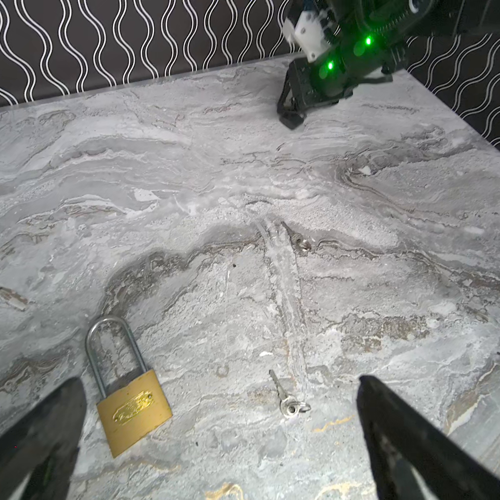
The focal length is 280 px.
**Question:** Taking x to grow rightward, would the offset dx = x_centre - x_object for the steel shackle be positive or negative?
A: positive
B: negative
**Answer:** A: positive

**Question:** If a tool sits on the right side of the steel shackle in the camera's view and pushes it sideways, will the steel shackle move away from the gripper?
A: yes
B: no
**Answer:** A: yes

